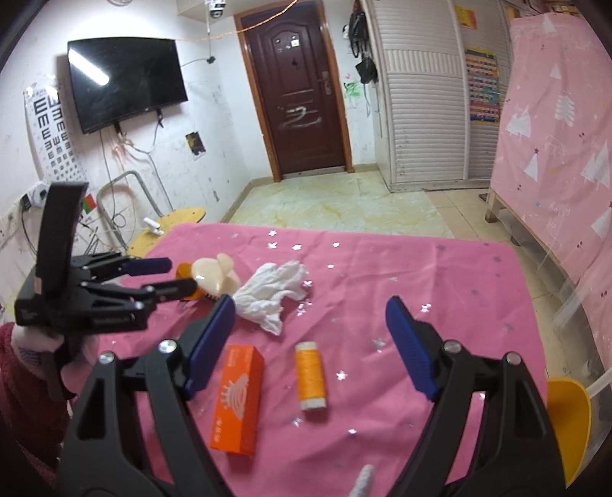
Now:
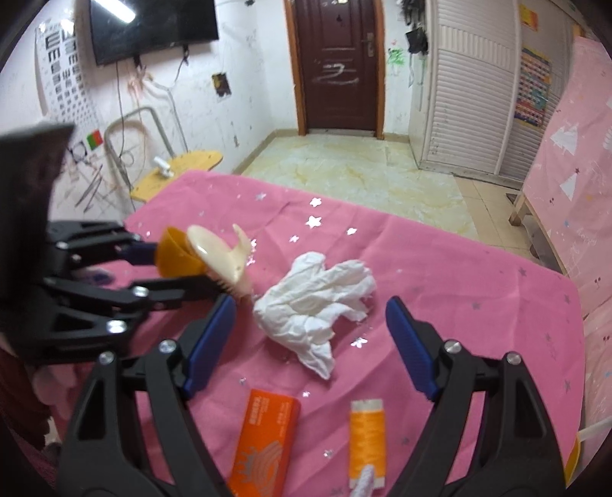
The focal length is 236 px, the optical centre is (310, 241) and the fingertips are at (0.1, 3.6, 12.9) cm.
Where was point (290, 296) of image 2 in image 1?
[251, 289]
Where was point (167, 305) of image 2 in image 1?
[168, 297]
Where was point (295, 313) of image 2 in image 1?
[256, 299]
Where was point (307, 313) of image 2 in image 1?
[264, 299]
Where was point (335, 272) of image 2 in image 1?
[280, 270]
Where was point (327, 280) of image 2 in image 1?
[275, 276]
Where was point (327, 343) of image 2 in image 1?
[277, 313]
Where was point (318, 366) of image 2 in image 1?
[272, 328]
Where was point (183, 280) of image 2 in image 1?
[179, 281]
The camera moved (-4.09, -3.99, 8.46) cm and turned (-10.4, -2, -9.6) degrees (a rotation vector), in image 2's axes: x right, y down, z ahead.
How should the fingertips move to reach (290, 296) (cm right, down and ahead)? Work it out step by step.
Match in image 1: (251, 289)
Lens distortion: small
Corrected for the turn = (251, 289) rotated by (10.4, 2, 9.6) degrees = (257, 236)
Parallax in y = 236 − 296 = -60 px
Pixels from centre = 236 − 241 = -5 px
Depth = (focal length × move down − pixels from centre × move ahead) / parallax = (236 × (-3.99) − (-5) × 8.46) / (-60) = (-941.64 − (-42.3)) / (-60) = -899.34 / (-60) = 15.0 cm
Right of the camera = (x − centre x) × depth / focal length = (290 − 310) × 15.0 / 236 = -1.3 cm
Down from the camera = (y − centre y) × depth / focal length = (296 − 241) × 15.0 / 236 = 3.5 cm
From the fingertips = (right, down, depth) − fingertips = (-1.3, 3.5, 15.0) − (0.1, 3.6, 12.9) = (-1.4, -0.1, 2.1) cm
If I closed now, would that point be between the fingertips? no
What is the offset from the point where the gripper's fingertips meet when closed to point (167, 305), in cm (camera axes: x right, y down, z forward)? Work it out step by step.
Match in image 1: (168, 297)
Lens distortion: large, but it has little effect on this depth
Corrected for the turn = (168, 297) rotated by (10.4, 2, 9.6) degrees = (178, 230)
Parallax in y = 230 − 305 = -75 px
Pixels from centre = 230 − 241 = -11 px
Depth = (focal length × move down − pixels from centre × move ahead) / parallax = (236 × (-3.99) − (-11) × 8.46) / (-75) = (-941.64 − (-93.06)) / (-75) = -848.58 / (-75) = 11.3 cm
Right of the camera ≈ -8.2 cm
Down from the camera ≈ 3.6 cm
From the fingertips = (right, down, depth) − fingertips = (-8.2, 3.6, 11.3) − (0.1, 3.6, 12.9) = (-8.3, 0.0, -1.6) cm
If I closed now, would that point be between the fingertips? no
